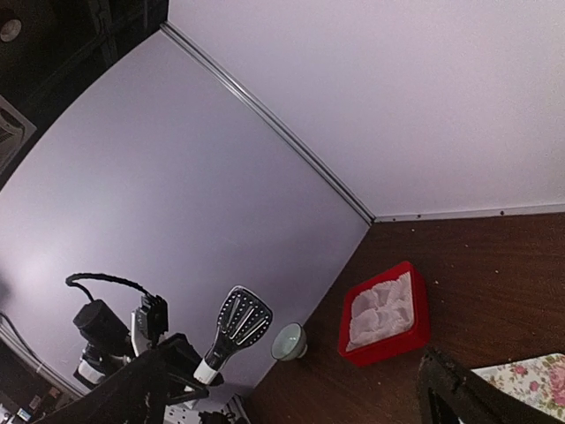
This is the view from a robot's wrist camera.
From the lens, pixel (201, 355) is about 768 millimeters away.
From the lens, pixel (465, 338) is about 417 millimeters away.
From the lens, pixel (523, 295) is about 375 millimeters away.
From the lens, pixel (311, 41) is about 563 millimeters away.
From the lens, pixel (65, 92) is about 2198 millimeters away.
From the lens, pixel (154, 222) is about 755 millimeters away.
